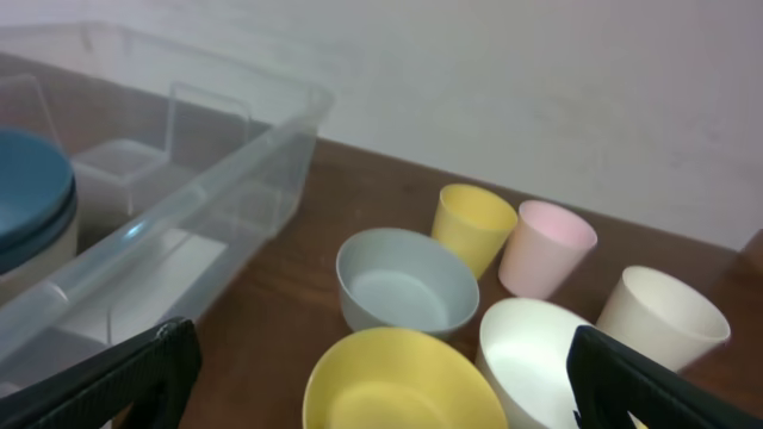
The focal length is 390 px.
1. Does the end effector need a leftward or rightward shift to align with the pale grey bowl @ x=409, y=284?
Right.
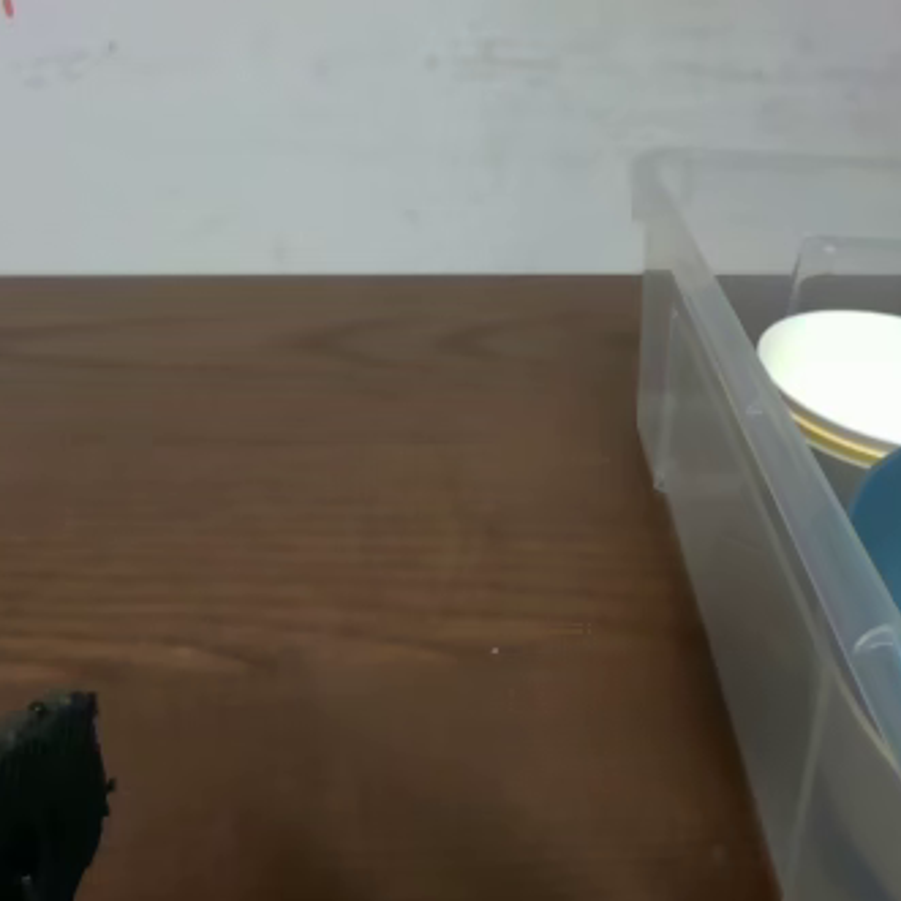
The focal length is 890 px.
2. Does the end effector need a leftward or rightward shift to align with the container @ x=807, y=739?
Right.
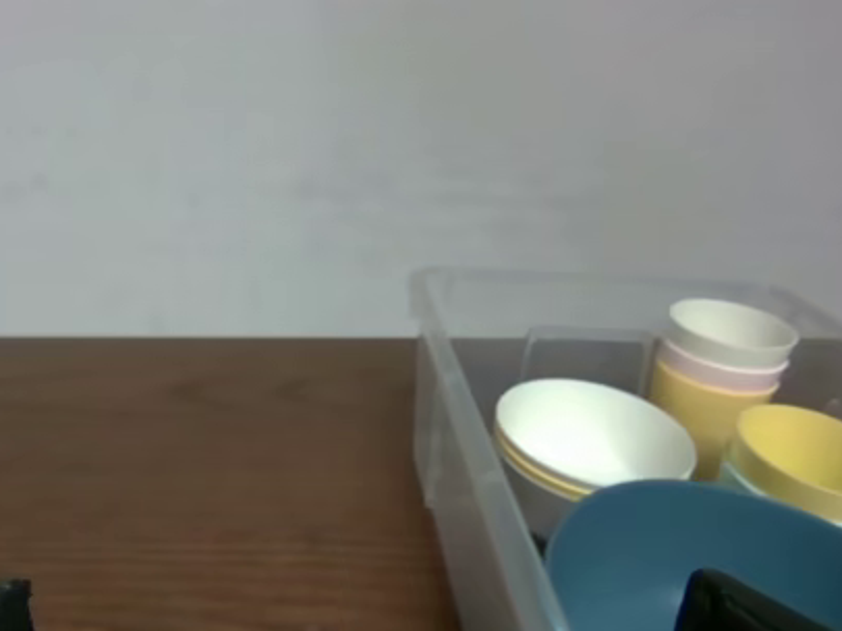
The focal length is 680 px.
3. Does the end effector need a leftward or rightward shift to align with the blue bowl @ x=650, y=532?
Right.
